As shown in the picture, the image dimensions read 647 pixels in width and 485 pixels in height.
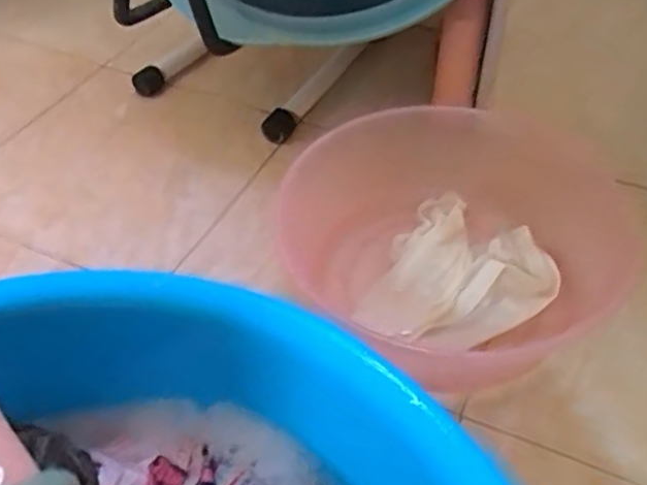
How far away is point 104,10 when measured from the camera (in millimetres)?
962

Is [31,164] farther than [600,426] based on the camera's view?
Yes

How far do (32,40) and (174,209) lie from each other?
405mm

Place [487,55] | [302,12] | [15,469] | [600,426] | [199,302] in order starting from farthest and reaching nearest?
[487,55] > [302,12] > [600,426] > [199,302] > [15,469]

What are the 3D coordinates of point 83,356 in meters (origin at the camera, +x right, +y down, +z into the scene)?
(-0.151, 0.072, 0.421)

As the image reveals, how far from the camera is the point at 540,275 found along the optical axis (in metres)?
0.590

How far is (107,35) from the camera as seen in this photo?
0.921 metres

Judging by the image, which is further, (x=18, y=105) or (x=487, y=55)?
(x=18, y=105)

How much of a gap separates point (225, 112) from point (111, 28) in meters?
0.242

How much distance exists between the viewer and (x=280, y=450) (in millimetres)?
411

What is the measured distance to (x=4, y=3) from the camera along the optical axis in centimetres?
98.3

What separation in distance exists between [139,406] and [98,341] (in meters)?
0.052

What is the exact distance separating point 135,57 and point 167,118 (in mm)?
133

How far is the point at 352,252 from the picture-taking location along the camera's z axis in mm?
642

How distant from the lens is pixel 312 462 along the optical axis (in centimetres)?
40.4

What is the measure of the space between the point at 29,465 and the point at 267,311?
151mm

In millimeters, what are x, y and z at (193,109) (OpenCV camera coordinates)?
(-164, -168, 833)

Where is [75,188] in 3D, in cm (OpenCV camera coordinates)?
(-27.5, -6.0, 73.9)

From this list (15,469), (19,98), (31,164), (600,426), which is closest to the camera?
(15,469)

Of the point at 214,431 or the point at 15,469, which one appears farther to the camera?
the point at 214,431

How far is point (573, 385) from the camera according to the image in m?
0.542

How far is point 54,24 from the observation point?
93.8 centimetres

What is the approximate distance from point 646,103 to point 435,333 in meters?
0.370
